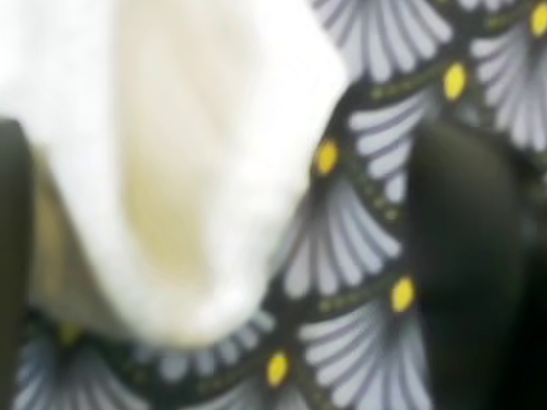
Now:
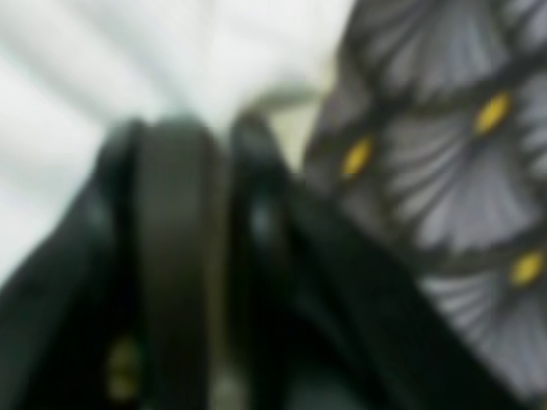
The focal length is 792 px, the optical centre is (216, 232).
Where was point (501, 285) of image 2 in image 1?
out of view
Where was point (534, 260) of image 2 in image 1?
out of view
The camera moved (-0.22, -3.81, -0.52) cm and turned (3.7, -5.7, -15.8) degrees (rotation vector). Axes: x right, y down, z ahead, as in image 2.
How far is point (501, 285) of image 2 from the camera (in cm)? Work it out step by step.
In image 1: out of view, so can't triangulate
Depth by eye ≈ 14.4 cm
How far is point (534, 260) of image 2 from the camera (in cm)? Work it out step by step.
In image 1: out of view, so can't triangulate
Depth by eye ≈ 14.5 cm
